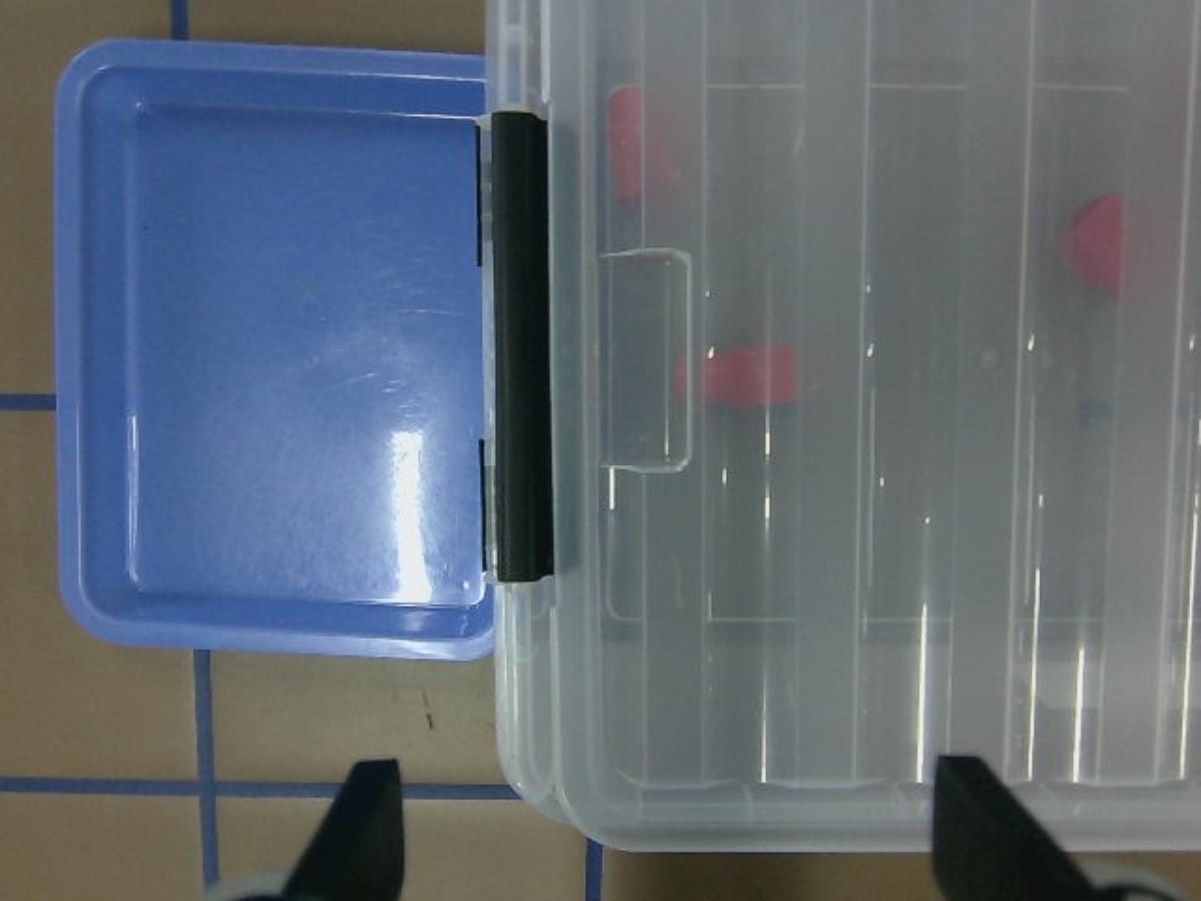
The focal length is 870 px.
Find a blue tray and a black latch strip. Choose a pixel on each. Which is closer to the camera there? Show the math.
Blue tray: pixel (273, 370), depth ≈ 50.2 cm
Black latch strip: pixel (522, 520), depth ≈ 33.4 cm
Comparison: 33.4 < 50.2
Closer to the camera: black latch strip
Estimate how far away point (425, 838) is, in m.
0.533
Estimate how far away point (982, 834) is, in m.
0.127
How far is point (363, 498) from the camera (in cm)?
50.9
